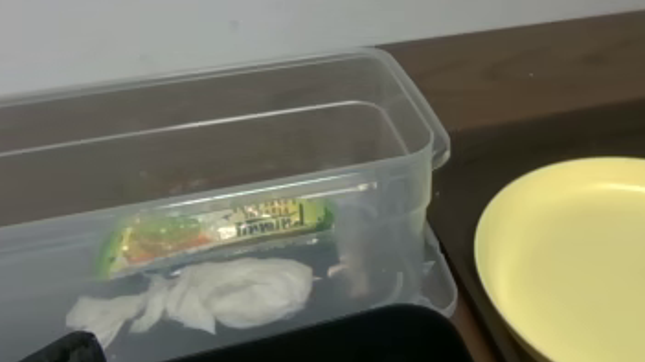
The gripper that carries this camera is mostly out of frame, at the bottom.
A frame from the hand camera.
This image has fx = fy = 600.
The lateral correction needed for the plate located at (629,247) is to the right.
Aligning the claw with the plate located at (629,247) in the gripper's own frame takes 0.144 metres to the right and 0.130 metres down.
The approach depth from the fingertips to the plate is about 0.212 metres.
